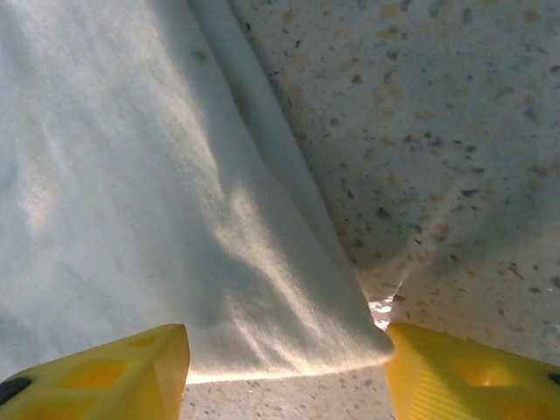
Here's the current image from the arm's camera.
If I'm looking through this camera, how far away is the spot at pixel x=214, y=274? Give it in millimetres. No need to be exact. about 106 mm
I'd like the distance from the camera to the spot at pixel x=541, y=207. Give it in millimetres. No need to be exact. about 69 mm
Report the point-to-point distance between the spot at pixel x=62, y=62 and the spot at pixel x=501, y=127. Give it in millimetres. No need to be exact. about 126 mm
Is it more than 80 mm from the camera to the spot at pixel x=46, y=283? yes
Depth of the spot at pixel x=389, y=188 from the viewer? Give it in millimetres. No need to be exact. about 81 mm
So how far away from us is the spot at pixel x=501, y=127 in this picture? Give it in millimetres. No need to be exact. about 67 mm
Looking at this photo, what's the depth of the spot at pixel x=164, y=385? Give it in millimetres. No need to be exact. about 77 mm
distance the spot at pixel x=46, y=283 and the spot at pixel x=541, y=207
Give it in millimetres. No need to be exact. about 198 mm
